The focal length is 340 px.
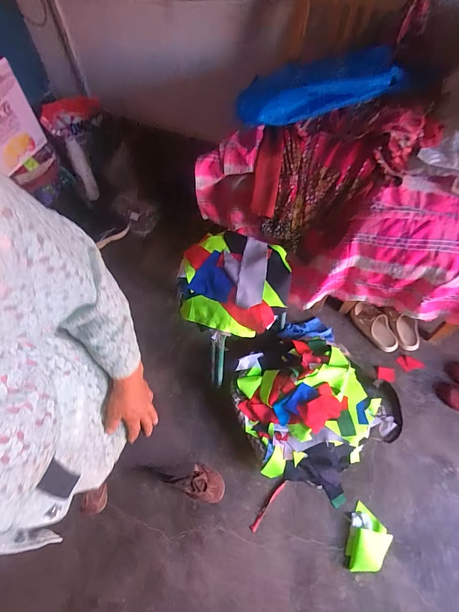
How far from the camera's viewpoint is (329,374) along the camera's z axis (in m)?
1.098

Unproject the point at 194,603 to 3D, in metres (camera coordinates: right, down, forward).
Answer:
(-0.105, 0.877, 0.943)

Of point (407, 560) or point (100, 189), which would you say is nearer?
point (407, 560)

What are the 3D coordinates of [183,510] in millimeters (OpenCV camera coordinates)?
(-149, 659, 1040)

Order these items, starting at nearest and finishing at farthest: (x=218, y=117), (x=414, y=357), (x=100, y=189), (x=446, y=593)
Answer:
1. (x=446, y=593)
2. (x=414, y=357)
3. (x=218, y=117)
4. (x=100, y=189)

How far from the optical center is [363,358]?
1249 mm

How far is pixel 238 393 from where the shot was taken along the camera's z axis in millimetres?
1116

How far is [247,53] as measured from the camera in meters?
1.186

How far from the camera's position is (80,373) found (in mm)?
468

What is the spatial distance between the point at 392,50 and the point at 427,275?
0.564 metres

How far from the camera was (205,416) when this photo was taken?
1.133 metres

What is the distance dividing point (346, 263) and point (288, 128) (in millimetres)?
381

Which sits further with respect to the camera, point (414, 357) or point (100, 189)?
point (100, 189)

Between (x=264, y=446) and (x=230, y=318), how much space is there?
0.459 meters

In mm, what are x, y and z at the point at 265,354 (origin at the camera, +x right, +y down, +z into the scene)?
(122, 171, 1158)

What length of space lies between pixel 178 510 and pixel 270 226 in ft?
3.049

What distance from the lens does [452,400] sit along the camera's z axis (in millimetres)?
1169

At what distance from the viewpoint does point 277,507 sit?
3.391 ft

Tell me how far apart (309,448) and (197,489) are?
14.59 inches

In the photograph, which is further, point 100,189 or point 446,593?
point 100,189

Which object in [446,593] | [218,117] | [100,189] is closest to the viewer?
[446,593]

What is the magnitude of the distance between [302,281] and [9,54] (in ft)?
4.374

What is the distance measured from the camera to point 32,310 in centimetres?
23.1
